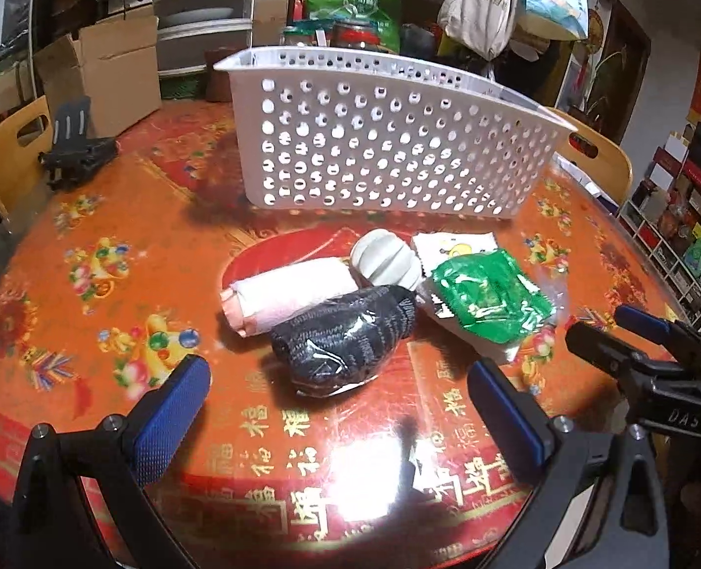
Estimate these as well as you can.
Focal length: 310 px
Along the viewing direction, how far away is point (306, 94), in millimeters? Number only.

161

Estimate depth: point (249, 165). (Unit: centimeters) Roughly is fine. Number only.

20

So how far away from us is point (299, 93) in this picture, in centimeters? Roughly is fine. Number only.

16

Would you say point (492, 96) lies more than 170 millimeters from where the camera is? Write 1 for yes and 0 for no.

1

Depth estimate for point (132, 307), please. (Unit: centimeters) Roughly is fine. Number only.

17

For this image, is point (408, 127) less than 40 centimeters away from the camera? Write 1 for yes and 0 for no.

1

